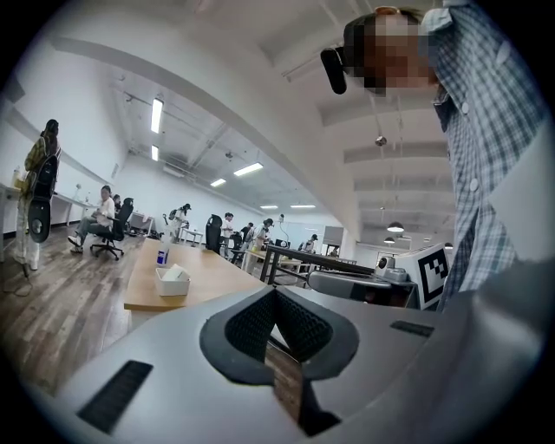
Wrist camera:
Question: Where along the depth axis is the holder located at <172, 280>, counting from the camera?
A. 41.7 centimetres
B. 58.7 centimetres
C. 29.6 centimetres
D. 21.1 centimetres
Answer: A

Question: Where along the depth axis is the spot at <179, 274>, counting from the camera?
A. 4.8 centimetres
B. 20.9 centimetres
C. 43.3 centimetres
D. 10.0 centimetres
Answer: C

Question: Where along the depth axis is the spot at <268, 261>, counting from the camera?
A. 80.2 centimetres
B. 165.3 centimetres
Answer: B

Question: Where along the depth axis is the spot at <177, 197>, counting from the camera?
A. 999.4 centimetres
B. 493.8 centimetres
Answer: B

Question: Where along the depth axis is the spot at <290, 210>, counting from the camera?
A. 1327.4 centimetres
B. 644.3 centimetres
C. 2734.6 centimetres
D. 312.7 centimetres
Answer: B

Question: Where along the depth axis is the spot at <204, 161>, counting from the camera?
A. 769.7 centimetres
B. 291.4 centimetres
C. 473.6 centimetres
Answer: C

